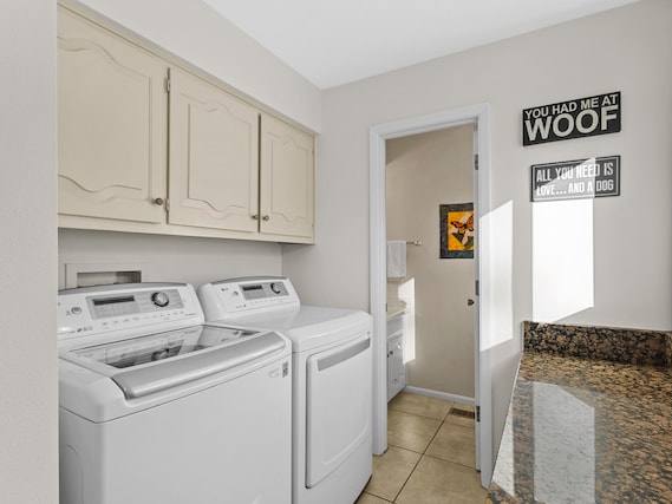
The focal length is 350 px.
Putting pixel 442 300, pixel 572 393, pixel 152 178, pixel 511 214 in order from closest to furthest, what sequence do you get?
1. pixel 572 393
2. pixel 152 178
3. pixel 511 214
4. pixel 442 300

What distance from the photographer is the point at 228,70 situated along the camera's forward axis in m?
1.73

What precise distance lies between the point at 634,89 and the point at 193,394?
2112mm

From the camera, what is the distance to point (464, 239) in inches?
117

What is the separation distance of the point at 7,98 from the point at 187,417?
82 centimetres

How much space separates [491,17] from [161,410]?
207cm

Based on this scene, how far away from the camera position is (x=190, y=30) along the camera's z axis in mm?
1548

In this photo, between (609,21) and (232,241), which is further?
(232,241)

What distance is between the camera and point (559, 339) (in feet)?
5.28

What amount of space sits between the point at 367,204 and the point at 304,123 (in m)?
0.65

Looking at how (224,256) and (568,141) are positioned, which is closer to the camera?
(568,141)

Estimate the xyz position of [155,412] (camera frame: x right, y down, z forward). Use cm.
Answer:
(-46, 41, 93)

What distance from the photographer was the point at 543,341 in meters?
1.64

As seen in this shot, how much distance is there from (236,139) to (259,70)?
42 cm

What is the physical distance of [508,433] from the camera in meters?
0.80

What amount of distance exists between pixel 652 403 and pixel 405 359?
7.57 feet

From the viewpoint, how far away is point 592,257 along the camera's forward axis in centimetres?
159

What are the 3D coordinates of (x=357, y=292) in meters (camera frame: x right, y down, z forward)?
(0.14, 0.26, 2.28)

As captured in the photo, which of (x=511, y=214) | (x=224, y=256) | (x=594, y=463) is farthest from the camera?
(x=224, y=256)

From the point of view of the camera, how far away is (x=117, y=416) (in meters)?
0.86

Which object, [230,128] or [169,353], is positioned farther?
[230,128]

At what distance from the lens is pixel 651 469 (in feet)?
2.11

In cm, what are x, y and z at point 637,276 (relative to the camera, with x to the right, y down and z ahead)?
(133, 11, 151)
